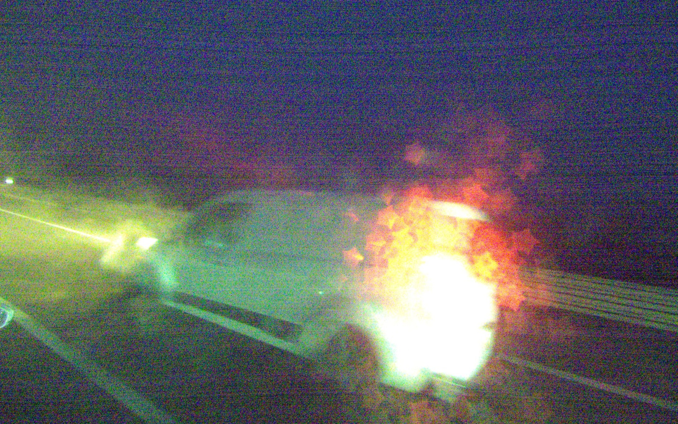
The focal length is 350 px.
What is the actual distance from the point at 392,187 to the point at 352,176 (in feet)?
1.23

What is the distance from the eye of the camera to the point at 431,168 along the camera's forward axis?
8.93 feet

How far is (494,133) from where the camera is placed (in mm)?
2358

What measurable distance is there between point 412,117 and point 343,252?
48.9 inches

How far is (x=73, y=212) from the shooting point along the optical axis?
1936cm

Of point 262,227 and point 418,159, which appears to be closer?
point 418,159

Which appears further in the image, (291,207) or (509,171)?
(291,207)

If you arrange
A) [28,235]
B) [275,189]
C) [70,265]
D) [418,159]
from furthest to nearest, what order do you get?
[28,235] > [70,265] > [275,189] > [418,159]

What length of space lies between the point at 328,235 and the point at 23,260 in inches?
280

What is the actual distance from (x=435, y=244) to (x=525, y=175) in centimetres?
75

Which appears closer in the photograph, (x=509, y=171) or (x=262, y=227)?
(x=509, y=171)

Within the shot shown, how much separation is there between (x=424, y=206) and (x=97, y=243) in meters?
11.5

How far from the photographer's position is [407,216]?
281 cm

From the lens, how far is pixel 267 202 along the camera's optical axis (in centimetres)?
363

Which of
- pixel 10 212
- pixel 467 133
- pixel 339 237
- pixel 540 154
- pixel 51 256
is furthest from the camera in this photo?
pixel 10 212

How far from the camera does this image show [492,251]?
241 centimetres

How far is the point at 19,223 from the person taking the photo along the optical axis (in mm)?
12705

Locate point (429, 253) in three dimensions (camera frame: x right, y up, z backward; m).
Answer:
(0.67, -0.23, -2.62)

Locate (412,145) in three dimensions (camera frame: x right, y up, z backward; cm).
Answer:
(58, 58, -277)

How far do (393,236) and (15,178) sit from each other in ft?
118

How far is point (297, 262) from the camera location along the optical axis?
3237 millimetres

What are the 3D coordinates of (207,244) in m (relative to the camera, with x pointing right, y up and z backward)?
(-1.55, -0.25, -4.05)

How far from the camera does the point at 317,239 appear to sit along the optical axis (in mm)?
3205
